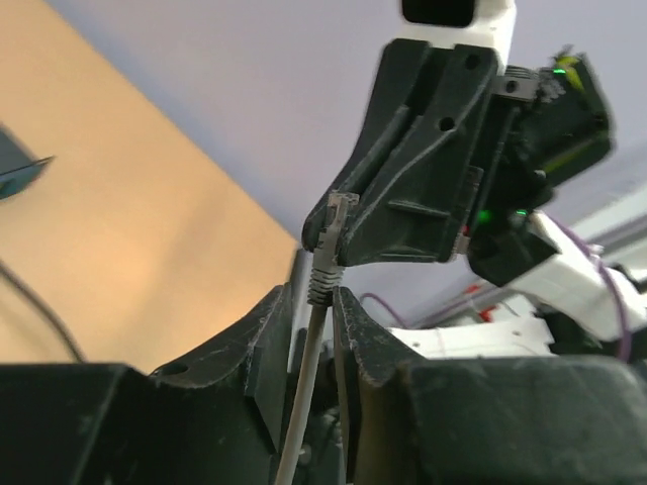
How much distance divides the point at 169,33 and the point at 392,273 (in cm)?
57.7

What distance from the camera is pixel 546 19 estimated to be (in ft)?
1.712

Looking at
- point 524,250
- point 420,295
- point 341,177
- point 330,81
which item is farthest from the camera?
point 420,295

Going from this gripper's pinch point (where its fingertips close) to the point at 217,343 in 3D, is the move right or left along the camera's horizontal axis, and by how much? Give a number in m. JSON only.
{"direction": "left", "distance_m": 0.019}

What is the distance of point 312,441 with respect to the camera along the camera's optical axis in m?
0.519

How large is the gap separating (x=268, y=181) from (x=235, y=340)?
644mm

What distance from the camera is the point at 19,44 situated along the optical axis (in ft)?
1.499

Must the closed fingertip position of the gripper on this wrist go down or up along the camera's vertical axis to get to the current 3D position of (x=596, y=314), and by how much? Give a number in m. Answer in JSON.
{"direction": "down", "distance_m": 0.049}

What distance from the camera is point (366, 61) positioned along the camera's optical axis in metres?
0.573

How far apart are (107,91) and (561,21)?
0.617 metres

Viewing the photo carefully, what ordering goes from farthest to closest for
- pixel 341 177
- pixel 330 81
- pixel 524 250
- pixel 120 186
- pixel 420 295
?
pixel 420 295, pixel 330 81, pixel 120 186, pixel 524 250, pixel 341 177

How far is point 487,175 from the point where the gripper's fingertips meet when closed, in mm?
114

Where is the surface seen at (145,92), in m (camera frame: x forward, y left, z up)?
(0.627, 0.290, 0.249)

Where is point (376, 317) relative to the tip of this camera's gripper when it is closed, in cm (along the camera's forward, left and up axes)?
(67.6, -11.1, -12.9)

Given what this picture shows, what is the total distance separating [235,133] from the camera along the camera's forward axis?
662mm

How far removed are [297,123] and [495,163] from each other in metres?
0.490

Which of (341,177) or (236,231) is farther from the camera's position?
(236,231)

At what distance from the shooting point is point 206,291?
1.644 feet

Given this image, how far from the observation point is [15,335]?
1.053 feet

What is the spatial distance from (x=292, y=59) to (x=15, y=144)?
374 mm

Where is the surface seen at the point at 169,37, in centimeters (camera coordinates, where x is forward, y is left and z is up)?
(57.8, 23.2, 31.0)

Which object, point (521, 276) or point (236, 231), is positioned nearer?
point (521, 276)

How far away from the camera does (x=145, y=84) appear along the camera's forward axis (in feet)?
2.033

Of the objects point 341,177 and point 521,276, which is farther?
point 521,276

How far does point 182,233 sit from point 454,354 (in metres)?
0.369

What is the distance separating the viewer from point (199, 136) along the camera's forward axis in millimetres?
670

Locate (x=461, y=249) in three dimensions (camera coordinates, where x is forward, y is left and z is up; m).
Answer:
(0.208, -0.071, 0.000)
